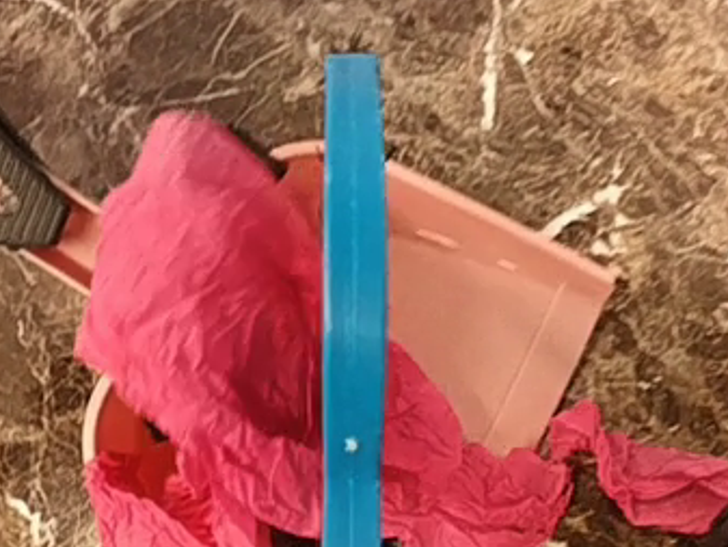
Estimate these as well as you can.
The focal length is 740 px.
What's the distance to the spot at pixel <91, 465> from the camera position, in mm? 205 millimeters
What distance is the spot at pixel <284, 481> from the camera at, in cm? 16.1 centimeters
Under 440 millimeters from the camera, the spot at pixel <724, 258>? yes
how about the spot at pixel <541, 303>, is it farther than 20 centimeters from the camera yes
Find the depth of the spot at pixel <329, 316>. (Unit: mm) 89 millimeters
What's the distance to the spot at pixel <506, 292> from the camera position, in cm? 24.0 centimeters
